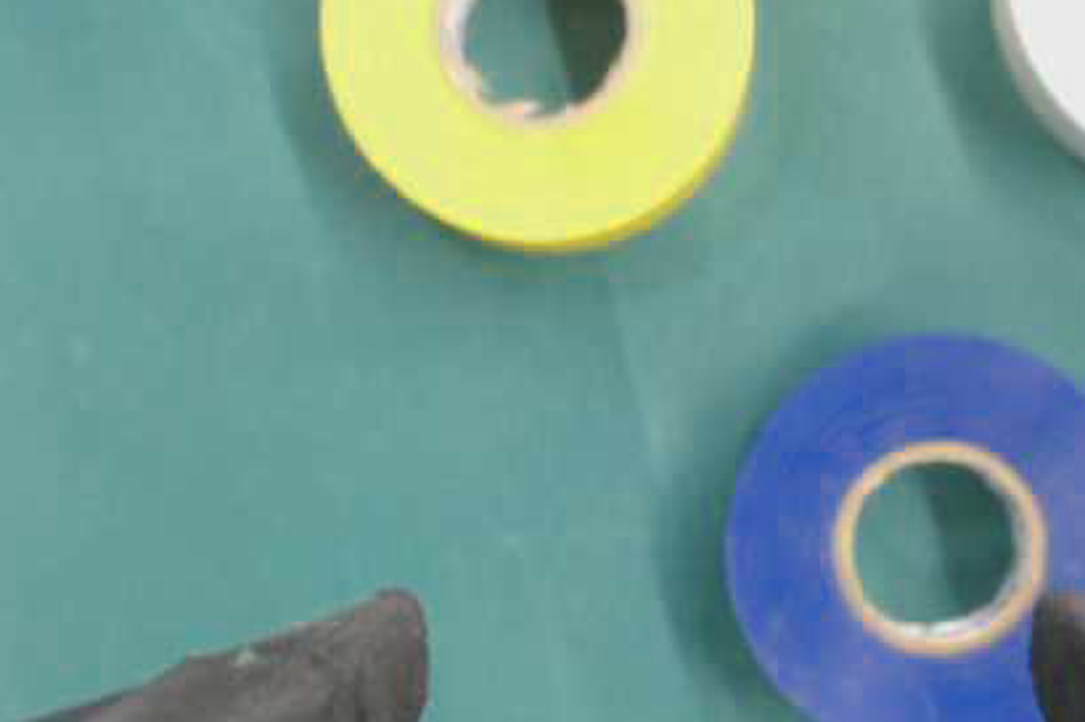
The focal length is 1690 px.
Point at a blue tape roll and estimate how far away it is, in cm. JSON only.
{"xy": [943, 691], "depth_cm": 29.7}
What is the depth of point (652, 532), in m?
0.314
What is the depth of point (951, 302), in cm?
31.1
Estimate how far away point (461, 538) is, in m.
0.314
